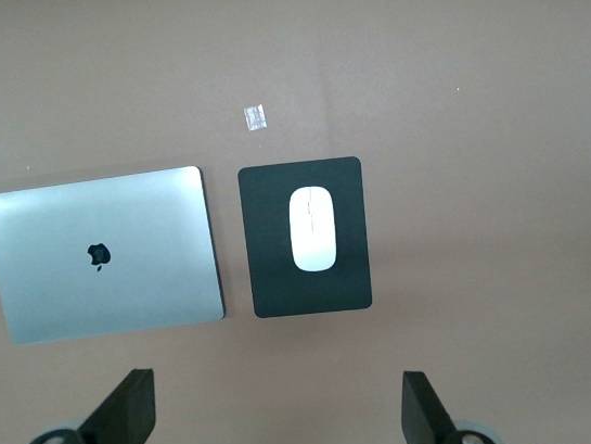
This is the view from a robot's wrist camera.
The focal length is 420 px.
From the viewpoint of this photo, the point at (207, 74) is 54.6 centimeters away.
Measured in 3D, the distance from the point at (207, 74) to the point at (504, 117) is 39.0 centimeters.
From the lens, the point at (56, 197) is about 56.9 centimeters away.
